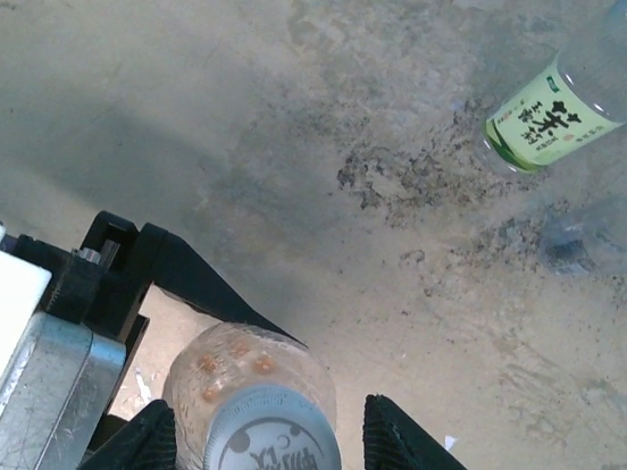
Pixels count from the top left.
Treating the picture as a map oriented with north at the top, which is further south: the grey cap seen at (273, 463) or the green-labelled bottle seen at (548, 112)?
the grey cap
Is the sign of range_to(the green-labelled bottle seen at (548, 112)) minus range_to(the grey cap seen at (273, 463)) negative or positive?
positive
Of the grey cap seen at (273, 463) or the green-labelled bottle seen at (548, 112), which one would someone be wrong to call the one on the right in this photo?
the grey cap
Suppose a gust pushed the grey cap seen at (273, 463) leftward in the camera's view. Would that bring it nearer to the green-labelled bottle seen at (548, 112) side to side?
no
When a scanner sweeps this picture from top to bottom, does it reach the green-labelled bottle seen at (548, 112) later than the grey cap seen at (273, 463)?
no
